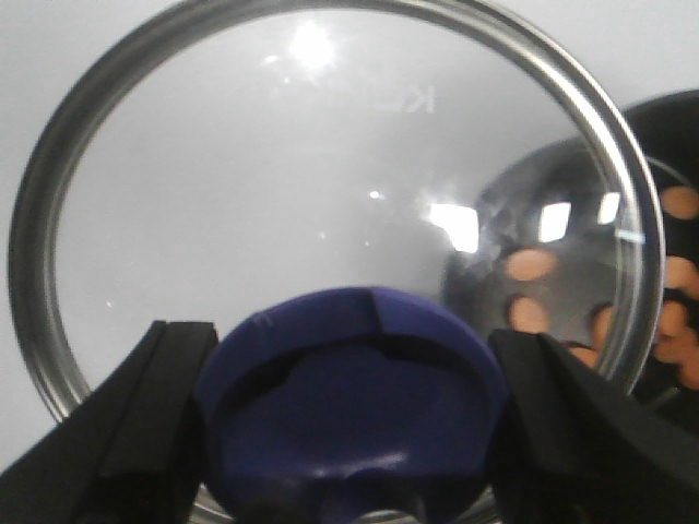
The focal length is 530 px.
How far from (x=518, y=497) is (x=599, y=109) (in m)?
0.133

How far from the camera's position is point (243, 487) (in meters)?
0.087

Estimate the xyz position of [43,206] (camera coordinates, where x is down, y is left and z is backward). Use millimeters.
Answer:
(-9, 94, -165)

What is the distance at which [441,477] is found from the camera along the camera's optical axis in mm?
88

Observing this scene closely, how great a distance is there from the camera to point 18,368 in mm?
281

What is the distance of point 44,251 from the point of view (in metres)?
0.167

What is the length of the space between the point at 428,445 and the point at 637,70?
0.908ft

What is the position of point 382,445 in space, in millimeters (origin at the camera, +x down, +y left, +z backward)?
(34, -5, -88)

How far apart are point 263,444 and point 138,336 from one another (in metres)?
0.208

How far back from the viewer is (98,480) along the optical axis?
7.2 cm

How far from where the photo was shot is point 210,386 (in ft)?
0.283

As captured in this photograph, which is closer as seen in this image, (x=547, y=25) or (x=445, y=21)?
(x=445, y=21)

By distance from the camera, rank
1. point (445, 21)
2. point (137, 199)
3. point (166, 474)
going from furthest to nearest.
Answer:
point (137, 199)
point (445, 21)
point (166, 474)

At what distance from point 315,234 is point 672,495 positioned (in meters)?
0.234

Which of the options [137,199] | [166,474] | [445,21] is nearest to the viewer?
[166,474]

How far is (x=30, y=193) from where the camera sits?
0.163 m

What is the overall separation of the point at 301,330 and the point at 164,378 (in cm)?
2.5

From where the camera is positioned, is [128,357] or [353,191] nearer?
[128,357]

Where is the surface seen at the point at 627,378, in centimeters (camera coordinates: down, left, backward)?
(4.7, -9.2, -17.9)

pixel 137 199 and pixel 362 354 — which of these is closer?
pixel 362 354

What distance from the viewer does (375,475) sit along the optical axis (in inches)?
3.44

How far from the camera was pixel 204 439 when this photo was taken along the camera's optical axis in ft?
0.288
